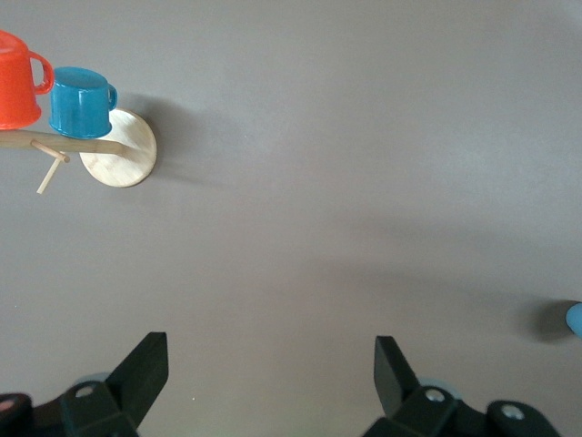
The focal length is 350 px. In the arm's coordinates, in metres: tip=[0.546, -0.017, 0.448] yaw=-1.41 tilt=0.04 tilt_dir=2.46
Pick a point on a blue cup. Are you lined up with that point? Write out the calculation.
Blue cup: pixel (84, 99)
Going straight down, the gripper lands at: (295, 228)
Gap right in the image ≈ -0.258 m
Gap up in the image ≈ 0.188 m
Image right, in the arm's axes = (cos(yaw), sin(yaw)) = (cos(-1.41), sin(-1.41)) = (0.160, -0.987)
Image up, in the arm's axes = (-sin(yaw), cos(yaw)) = (0.987, 0.160)
Move = gap right · image right + gap up · image up = -0.258 · (0.160, -0.987) + 0.188 · (0.987, 0.160) = (0.144, 0.285) m
Target = tip + move = (0.546, -0.017) + (0.144, 0.285) = (0.690, 0.268) m
Distance to move = √(0.144² + 0.285²) = 0.319 m
Lined up (within 0.02 m)? 0.319 ≥ 0.02, so no
